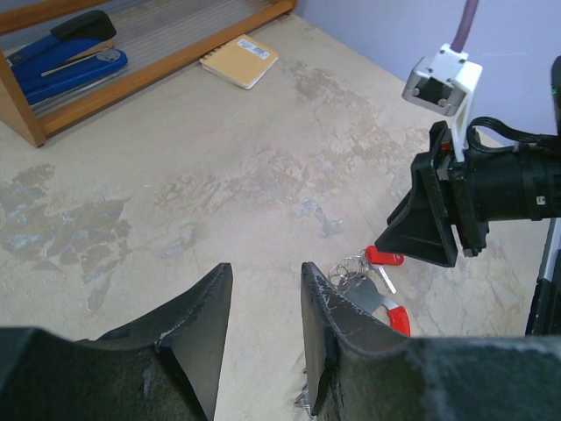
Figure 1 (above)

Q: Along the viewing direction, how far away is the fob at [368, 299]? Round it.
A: 36 centimetres
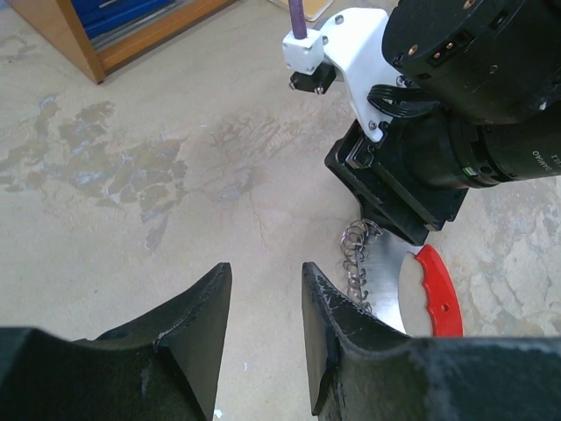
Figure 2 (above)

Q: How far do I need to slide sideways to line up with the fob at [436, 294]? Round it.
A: 15 centimetres right
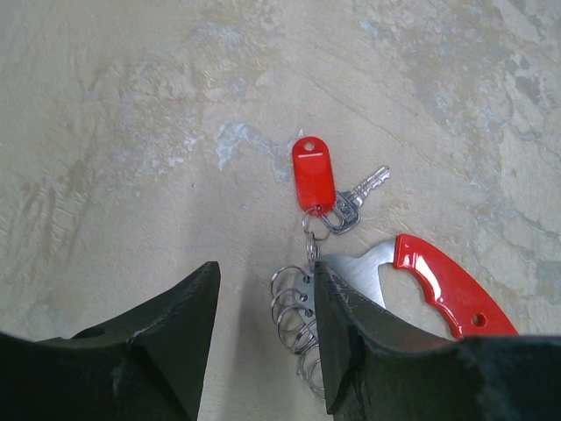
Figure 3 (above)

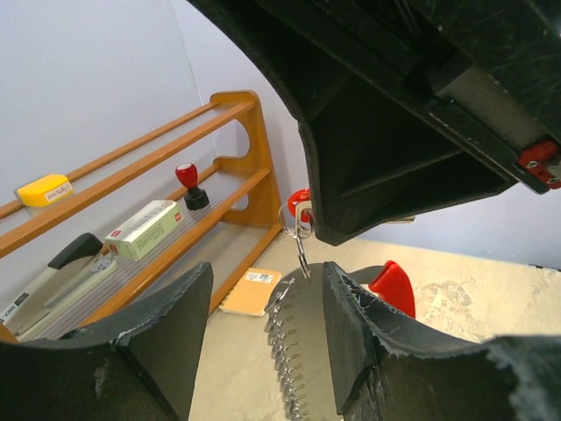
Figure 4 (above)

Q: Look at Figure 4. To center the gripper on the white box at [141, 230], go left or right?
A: left
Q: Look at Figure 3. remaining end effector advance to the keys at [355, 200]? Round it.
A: 6 centimetres
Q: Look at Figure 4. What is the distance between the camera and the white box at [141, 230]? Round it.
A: 50 centimetres
